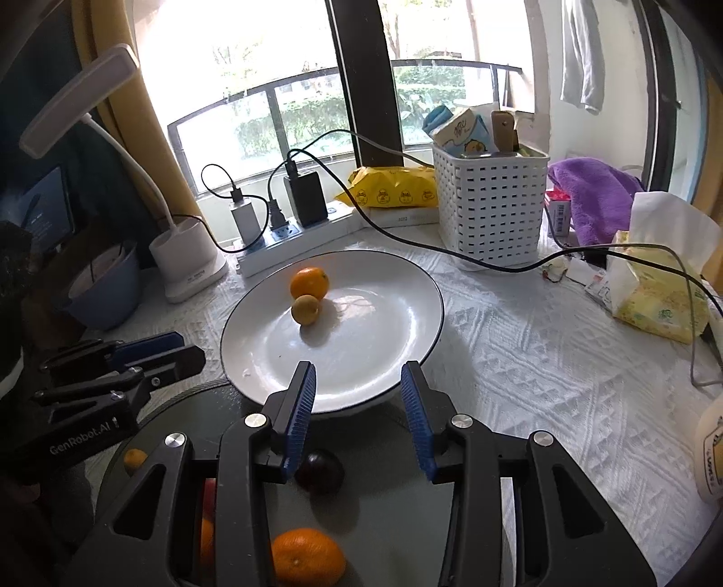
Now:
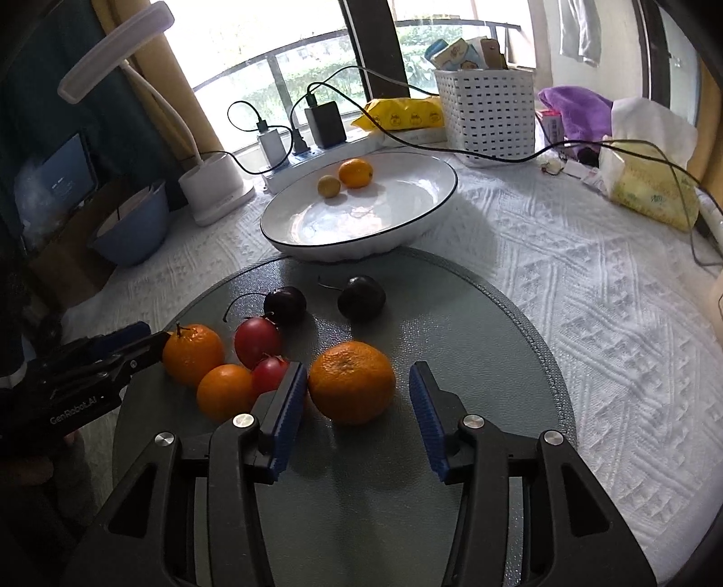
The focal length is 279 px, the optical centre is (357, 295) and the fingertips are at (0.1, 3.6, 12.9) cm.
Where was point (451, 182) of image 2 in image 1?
[437, 311]
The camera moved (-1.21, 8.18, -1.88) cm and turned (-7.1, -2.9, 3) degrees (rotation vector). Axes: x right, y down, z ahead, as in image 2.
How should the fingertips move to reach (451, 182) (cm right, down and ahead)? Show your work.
In image 1: (437, 311)
Lens distortion: too large to triangulate
Depth by eye: about 20.2 cm
Right of the camera: about 7.6 cm
Down from the camera: about -9.1 cm
Offset = (right, down, depth) - fingertips = (7.6, -9.1, 20.2) - (0.1, 3.6, 12.9) = (7.5, -12.7, 7.3) cm
Is that point where the fingertips would close? no
